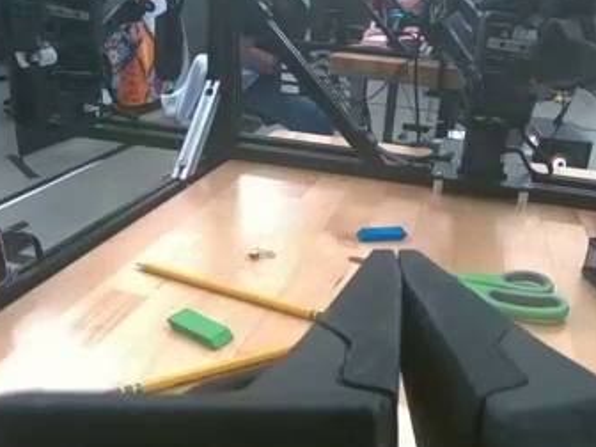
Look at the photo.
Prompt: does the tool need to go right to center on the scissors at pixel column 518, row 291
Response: Yep

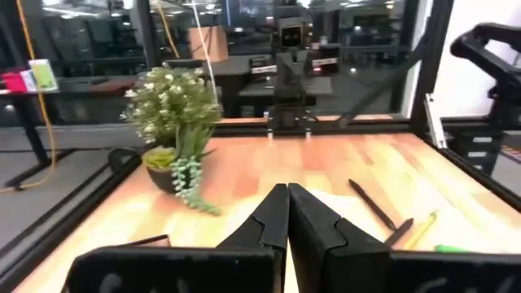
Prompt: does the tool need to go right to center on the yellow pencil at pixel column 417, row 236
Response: Yep

